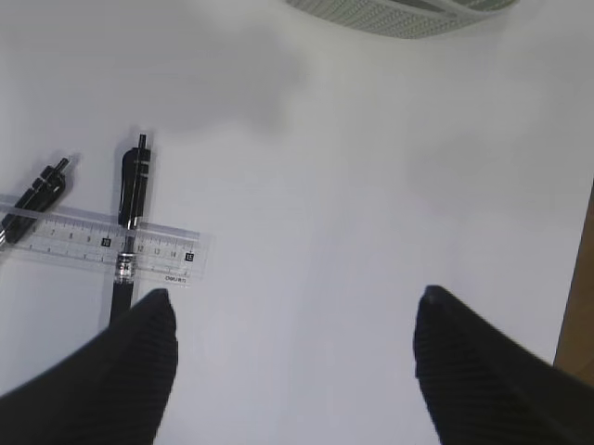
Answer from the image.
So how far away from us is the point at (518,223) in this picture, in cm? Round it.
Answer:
Roughly 36 cm.
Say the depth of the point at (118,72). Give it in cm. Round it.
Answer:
Roughly 29 cm.
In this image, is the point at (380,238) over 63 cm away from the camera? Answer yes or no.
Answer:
No.
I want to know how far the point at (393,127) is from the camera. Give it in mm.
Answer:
Roughly 333 mm.
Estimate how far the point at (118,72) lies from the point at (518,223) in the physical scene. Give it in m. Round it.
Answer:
Roughly 0.31 m.
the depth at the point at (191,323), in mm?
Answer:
Roughly 304 mm.
